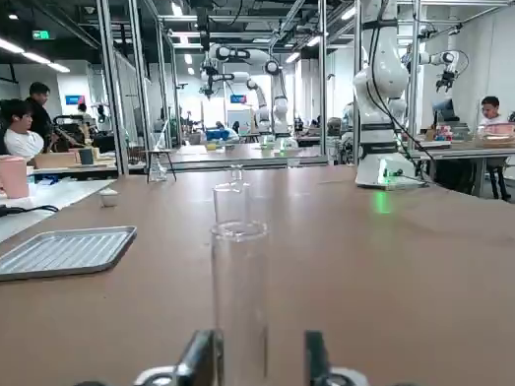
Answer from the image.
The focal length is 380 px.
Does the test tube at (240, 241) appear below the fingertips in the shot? no
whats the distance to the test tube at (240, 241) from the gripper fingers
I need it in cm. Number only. 5.3
